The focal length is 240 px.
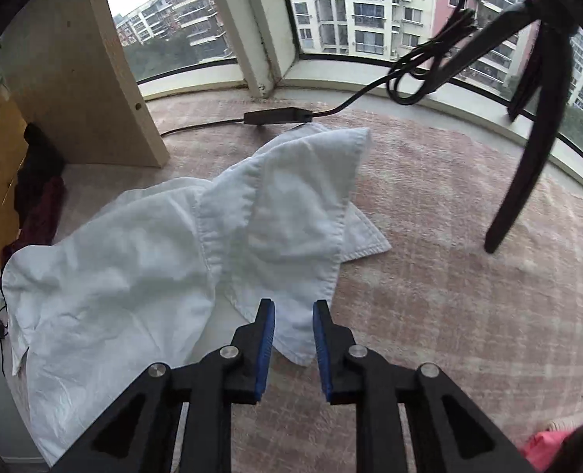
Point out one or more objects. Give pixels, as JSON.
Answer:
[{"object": "wooden board", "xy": [77, 81]}, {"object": "power cable", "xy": [277, 116]}]

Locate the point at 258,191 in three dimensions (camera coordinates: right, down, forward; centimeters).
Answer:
(-2.0, -2.7, 14.0)

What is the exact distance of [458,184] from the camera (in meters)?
0.161

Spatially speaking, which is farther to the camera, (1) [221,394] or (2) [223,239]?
(2) [223,239]

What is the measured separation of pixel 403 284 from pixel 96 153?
409 mm

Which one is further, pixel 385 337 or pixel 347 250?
pixel 347 250

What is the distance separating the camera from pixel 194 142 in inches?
9.51

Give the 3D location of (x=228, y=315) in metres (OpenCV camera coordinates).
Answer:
(-0.042, 0.052, 0.149)

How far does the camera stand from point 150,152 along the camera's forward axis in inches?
8.33

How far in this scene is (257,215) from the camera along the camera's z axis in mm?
142

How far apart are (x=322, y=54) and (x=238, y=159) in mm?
165

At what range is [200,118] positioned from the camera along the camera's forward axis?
0.853ft

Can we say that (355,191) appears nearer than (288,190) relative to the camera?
No

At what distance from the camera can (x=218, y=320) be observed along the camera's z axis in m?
0.150

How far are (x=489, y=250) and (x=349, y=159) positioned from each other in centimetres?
12.4

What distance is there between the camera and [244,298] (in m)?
0.148

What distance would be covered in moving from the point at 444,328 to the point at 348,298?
69mm

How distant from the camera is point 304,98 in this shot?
9.15 inches
